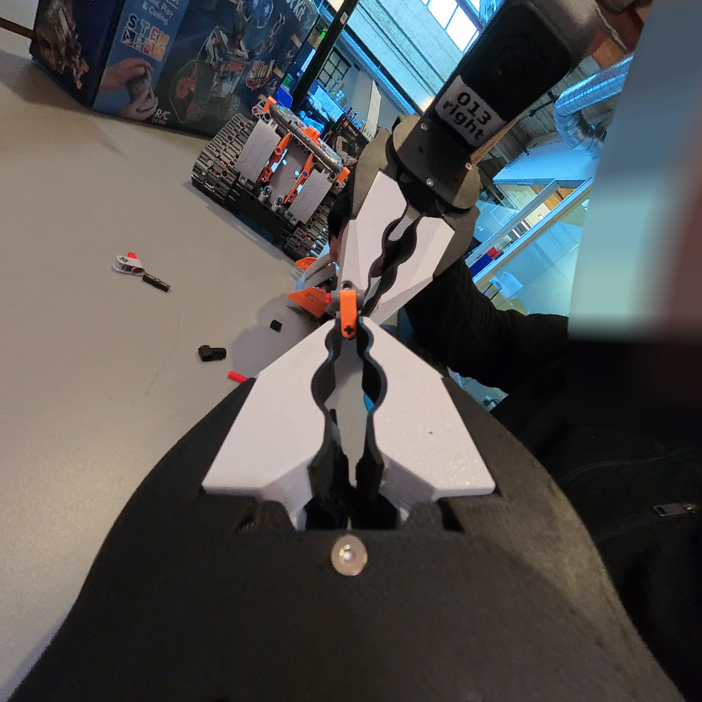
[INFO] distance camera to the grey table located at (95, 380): 5.5 in
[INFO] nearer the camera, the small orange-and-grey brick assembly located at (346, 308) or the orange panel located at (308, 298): the small orange-and-grey brick assembly
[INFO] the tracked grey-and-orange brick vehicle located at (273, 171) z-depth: 12.7 in
